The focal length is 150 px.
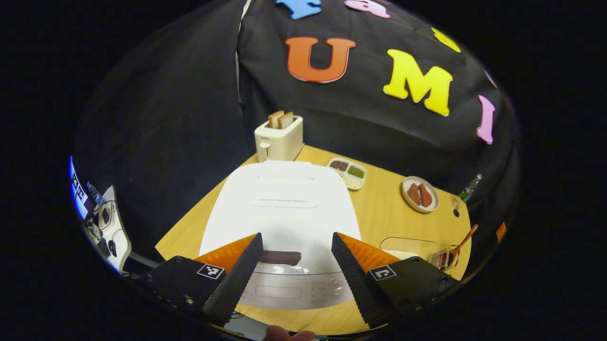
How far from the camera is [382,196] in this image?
43.5cm

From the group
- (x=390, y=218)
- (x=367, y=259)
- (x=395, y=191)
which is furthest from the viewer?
(x=395, y=191)

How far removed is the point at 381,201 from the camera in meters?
0.42

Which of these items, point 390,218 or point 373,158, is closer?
point 390,218

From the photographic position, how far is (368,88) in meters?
0.48

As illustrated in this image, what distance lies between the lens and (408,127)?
50.5cm

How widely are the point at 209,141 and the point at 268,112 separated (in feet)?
1.10

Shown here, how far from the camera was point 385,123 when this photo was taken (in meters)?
0.54

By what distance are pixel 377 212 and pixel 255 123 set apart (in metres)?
0.73

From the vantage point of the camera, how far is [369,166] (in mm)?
565

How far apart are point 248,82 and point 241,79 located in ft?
0.13

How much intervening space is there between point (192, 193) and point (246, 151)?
1.388 ft

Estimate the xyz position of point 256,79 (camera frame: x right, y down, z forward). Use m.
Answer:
(-0.221, -0.510, 0.570)

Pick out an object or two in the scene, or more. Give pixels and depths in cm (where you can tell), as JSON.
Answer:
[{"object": "white rice cooker", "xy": [283, 208]}, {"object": "toaster", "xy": [278, 138], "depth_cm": 42.3}]

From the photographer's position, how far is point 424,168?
575 mm

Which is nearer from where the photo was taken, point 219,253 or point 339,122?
point 219,253

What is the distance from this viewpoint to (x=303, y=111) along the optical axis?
62.6 centimetres

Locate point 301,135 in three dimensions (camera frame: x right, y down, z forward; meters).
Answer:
(-0.004, -0.165, 0.571)
